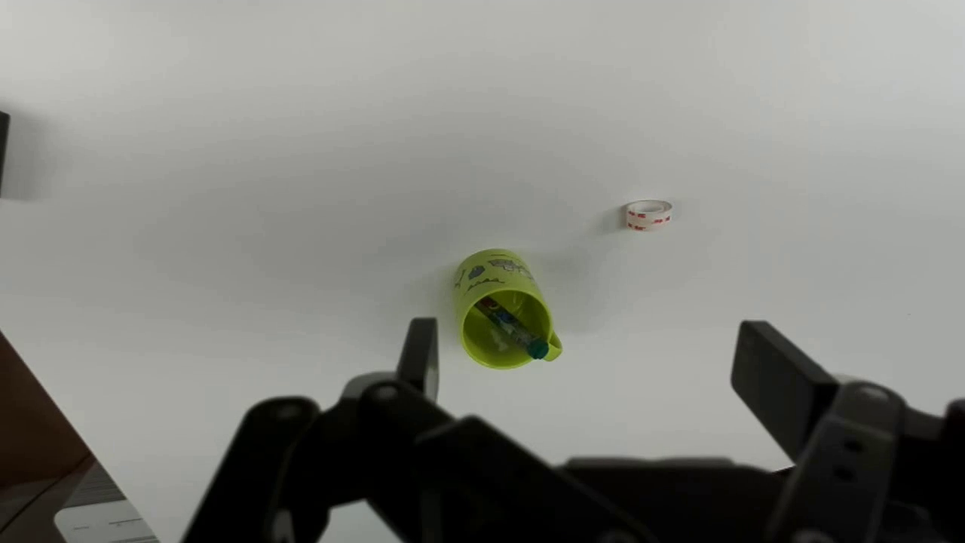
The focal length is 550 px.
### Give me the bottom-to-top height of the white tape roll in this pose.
3.8 centimetres

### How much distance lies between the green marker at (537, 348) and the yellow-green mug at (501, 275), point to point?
7.3 centimetres

